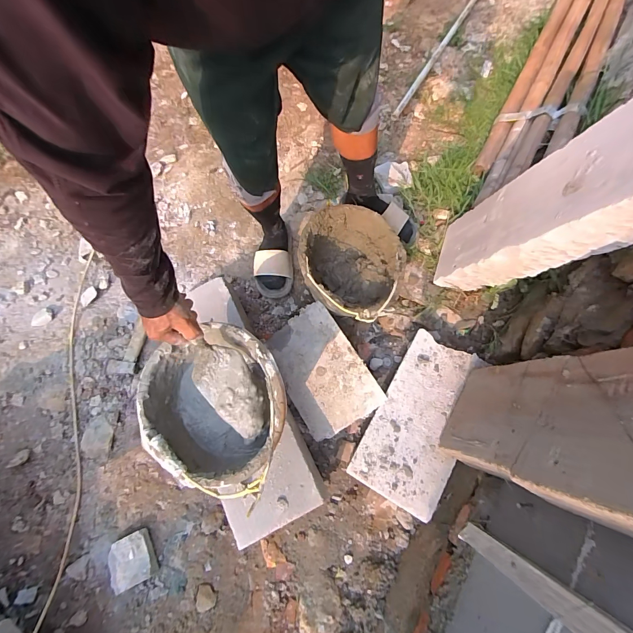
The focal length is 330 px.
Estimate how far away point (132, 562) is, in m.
0.754
